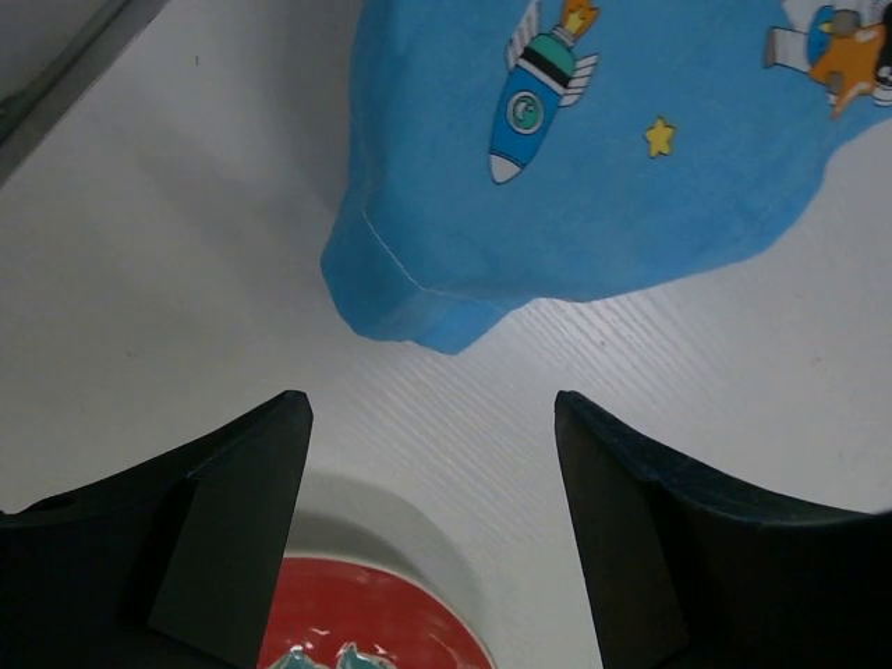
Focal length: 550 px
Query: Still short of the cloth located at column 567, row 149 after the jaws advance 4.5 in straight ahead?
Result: Nope.
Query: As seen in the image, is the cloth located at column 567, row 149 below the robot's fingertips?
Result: Nope.
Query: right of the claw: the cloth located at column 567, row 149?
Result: Yep.
